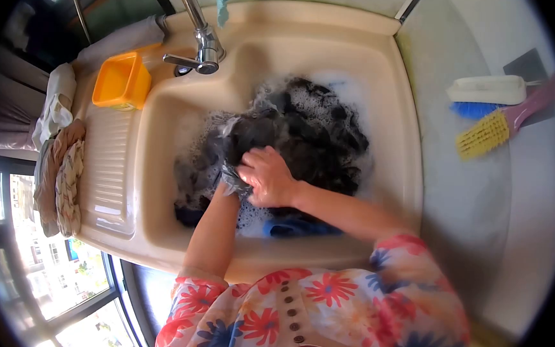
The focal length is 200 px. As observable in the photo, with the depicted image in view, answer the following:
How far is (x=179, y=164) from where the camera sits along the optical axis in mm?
460

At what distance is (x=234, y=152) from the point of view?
13.37 inches

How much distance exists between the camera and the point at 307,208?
337 mm

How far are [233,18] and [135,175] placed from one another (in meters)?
0.425

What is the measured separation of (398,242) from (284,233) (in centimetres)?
26.5

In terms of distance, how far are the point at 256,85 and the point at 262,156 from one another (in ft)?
0.831

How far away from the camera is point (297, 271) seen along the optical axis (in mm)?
316

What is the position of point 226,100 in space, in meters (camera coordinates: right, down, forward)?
(-0.123, -0.178, 0.449)

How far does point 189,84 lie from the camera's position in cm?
37.4

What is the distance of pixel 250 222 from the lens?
0.459 meters

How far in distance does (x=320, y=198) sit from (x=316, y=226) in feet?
0.466

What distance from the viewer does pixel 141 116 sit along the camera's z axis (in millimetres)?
359

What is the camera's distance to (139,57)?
287 millimetres

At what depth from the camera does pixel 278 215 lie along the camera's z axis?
0.461 meters

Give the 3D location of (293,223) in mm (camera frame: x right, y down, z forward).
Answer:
(37, 117, 452)

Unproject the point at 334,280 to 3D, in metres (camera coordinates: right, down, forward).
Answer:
(0.081, 0.151, 0.240)
